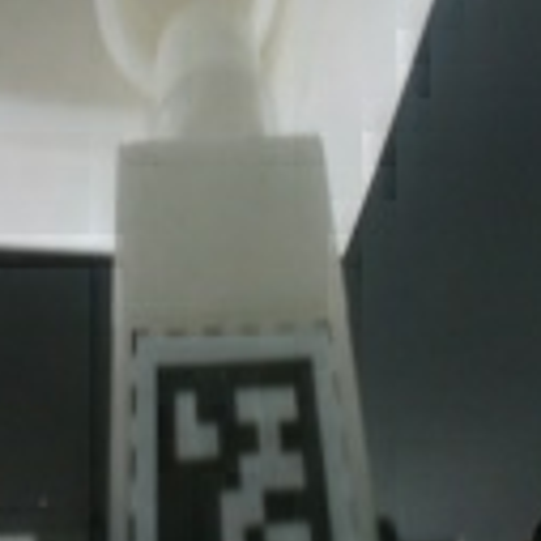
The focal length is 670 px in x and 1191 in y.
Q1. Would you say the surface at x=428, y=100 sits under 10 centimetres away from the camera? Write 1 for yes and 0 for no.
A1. 0

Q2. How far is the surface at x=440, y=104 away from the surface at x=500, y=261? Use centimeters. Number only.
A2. 5.5

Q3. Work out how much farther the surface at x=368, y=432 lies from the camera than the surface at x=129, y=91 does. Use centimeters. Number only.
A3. 14.3

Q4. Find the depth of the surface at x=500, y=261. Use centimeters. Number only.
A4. 22.7

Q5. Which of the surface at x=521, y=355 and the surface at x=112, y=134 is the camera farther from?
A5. surface at x=521, y=355

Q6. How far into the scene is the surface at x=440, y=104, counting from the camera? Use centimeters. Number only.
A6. 18.6

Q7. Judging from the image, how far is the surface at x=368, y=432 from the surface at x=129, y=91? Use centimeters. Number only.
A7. 16.7

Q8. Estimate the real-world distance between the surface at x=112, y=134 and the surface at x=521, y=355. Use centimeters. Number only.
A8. 18.0

